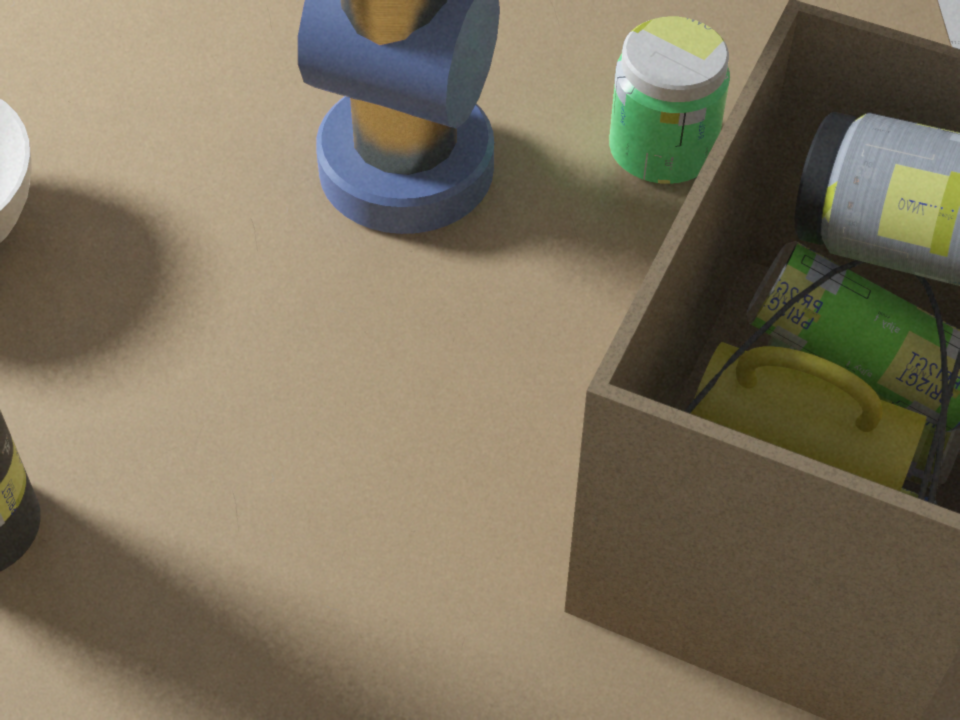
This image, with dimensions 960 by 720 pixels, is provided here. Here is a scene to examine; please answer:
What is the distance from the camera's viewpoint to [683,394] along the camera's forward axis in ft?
3.295

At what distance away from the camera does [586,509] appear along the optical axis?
820mm

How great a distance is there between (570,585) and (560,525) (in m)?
0.067

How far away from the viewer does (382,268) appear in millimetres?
1068

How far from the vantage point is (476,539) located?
94.5 centimetres

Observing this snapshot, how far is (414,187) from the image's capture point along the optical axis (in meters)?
1.065

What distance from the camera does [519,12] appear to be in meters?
1.220

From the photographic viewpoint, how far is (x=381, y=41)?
975mm

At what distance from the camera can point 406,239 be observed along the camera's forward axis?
1.084m

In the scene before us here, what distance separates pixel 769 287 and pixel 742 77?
1.141 ft

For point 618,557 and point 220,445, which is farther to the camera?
point 220,445

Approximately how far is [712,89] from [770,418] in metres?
0.309

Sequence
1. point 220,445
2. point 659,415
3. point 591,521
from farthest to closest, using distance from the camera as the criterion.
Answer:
point 220,445 → point 591,521 → point 659,415

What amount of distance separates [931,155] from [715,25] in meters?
0.423

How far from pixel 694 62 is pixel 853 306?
25.4 centimetres

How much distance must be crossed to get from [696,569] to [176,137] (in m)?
0.531

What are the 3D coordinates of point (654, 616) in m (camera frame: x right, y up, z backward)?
(0.096, -0.141, -0.874)

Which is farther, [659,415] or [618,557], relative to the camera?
[618,557]

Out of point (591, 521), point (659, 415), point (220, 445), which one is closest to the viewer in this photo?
point (659, 415)

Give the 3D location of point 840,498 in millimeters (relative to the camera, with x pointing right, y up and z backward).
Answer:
(162, -62, -717)

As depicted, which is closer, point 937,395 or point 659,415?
point 659,415

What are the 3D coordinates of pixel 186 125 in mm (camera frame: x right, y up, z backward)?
(-211, 169, -1147)

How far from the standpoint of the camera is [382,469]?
97.4 centimetres
